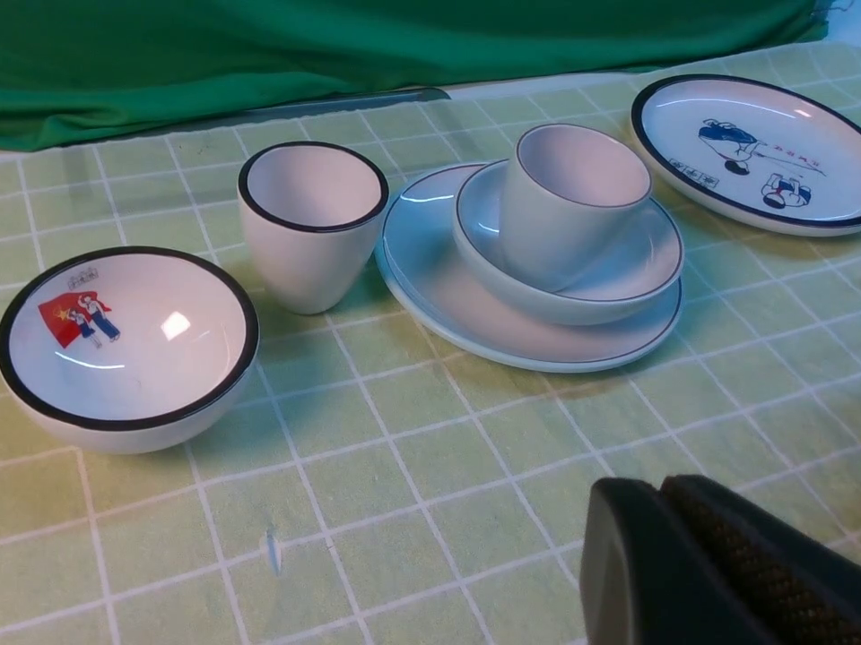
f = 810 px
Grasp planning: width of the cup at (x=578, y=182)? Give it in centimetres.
Approximately 6.4 cm
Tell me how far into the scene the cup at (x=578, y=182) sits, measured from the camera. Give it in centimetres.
Approximately 44.4 cm
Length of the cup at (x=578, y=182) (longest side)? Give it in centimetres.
Approximately 9.0 cm
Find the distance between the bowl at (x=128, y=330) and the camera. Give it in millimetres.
Approximately 409 mm
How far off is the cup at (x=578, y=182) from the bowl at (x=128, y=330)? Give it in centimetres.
Approximately 25.3 cm
